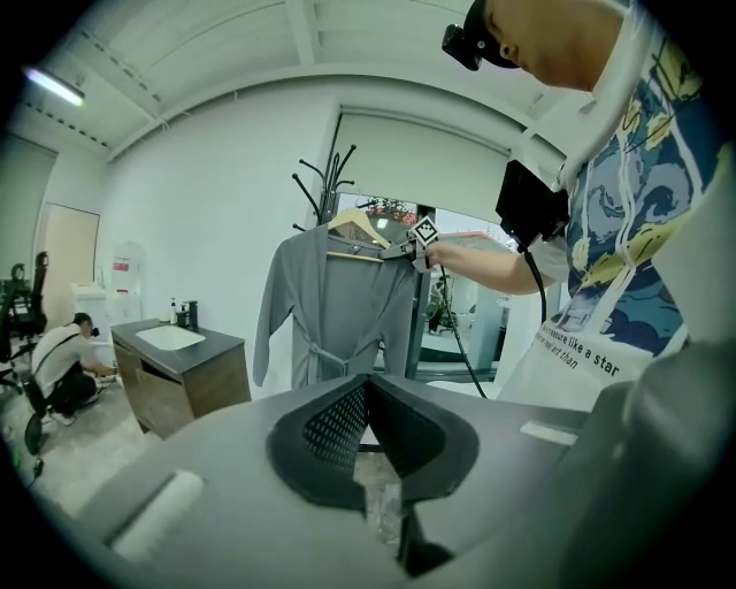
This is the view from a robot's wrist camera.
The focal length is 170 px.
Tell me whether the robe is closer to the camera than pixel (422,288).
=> Yes.
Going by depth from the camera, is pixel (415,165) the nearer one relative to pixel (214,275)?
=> No.
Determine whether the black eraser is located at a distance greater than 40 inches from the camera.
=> I can't spot any black eraser.
